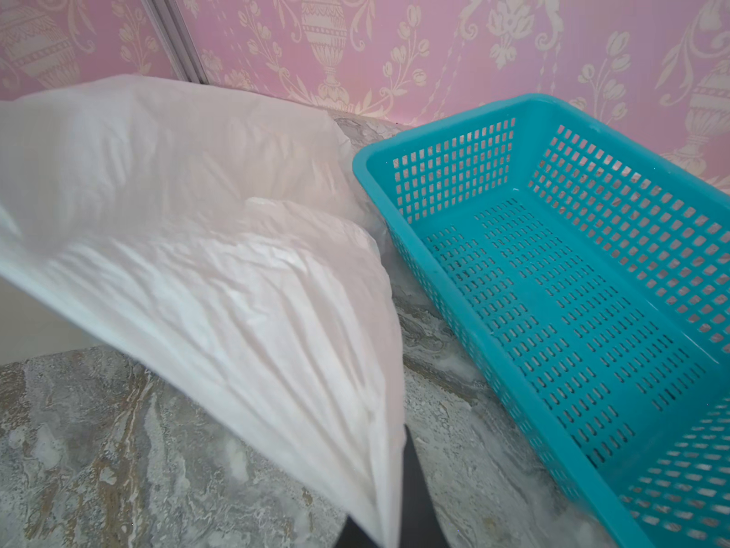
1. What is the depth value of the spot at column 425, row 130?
313 mm
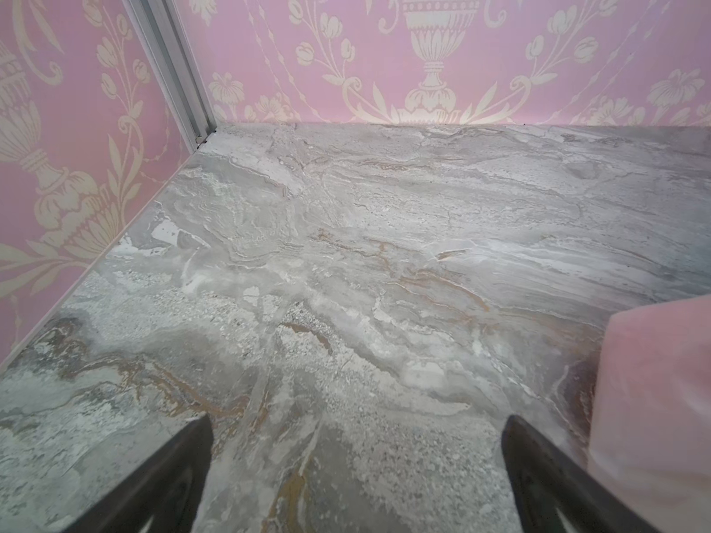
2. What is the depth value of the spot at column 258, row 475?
142 mm
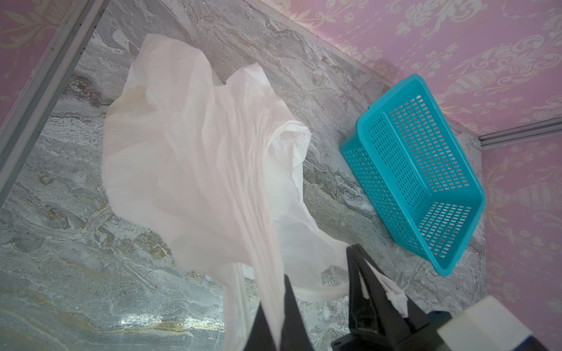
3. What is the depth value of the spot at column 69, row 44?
322 mm
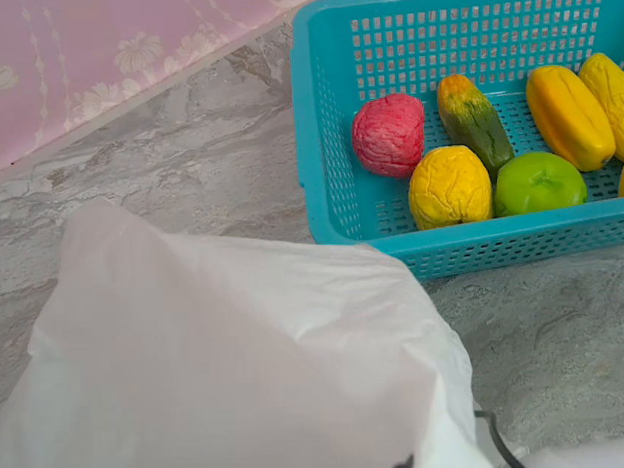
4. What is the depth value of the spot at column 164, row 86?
583 mm
